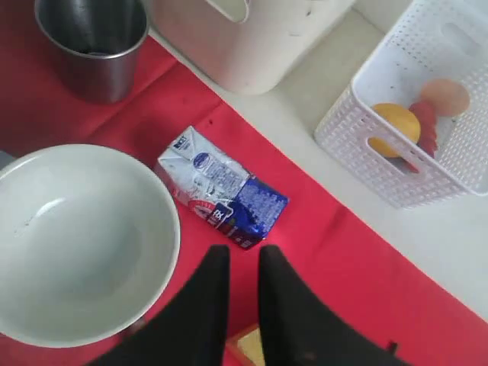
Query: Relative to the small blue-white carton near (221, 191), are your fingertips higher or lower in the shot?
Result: Lower
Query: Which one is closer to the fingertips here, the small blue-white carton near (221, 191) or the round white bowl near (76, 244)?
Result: The small blue-white carton
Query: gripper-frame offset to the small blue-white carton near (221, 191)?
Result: Left by 1.6 cm, then down by 4.3 cm, then forward by 16.1 cm
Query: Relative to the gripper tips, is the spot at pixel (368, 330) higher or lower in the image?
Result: Lower
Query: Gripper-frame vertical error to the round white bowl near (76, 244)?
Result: Down by 7.8 cm
